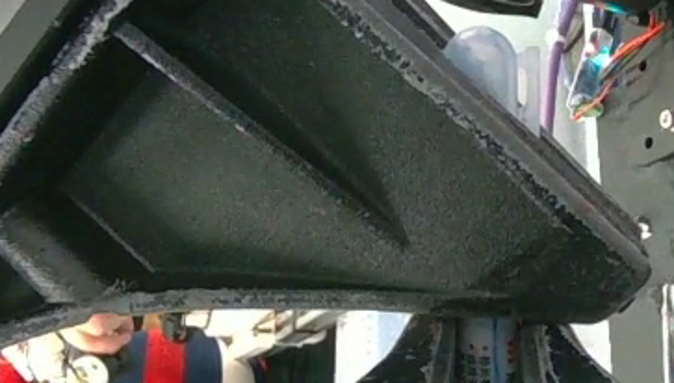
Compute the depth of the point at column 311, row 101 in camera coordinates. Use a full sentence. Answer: Looking through the camera, the point at column 311, row 101 is about 113 millimetres away.
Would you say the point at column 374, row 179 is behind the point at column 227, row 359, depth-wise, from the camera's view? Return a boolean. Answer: false
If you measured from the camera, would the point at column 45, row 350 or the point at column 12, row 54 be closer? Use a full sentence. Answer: Between the point at column 45, row 350 and the point at column 12, row 54, the one more in the foreground is the point at column 12, row 54.
